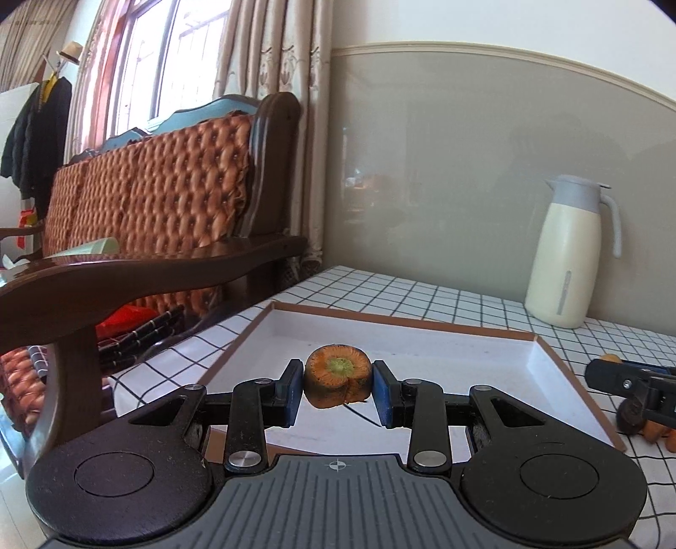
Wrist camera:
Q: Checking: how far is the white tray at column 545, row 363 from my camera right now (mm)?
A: Around 297 mm.
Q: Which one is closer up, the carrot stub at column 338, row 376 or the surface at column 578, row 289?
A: The carrot stub at column 338, row 376.
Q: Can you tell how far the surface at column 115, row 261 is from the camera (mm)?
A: Around 294 mm.
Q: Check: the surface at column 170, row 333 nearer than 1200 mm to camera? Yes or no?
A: Yes.
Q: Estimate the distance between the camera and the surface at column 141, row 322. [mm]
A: Around 556 mm.
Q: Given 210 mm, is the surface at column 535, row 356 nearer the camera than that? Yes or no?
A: No.
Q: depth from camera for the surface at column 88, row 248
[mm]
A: Around 706 mm.
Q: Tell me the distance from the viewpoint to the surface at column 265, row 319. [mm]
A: Around 349 mm.
